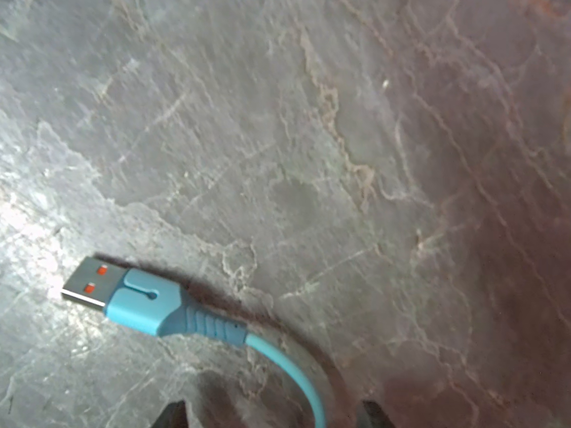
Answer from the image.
Q: Depth to pixel x=243, y=215, please.
A: around 10.2 centimeters
Q: In this picture, how far from the camera is pixel x=208, y=253?
A: around 10.1 centimeters
Q: In this photo, does pixel x=272, y=38 lie less than 7 centimeters from the point the shot was taken from? Reply YES or NO.
A: NO
Q: Please report the distance between the lens and pixel x=212, y=316.
A: around 9.2 centimeters
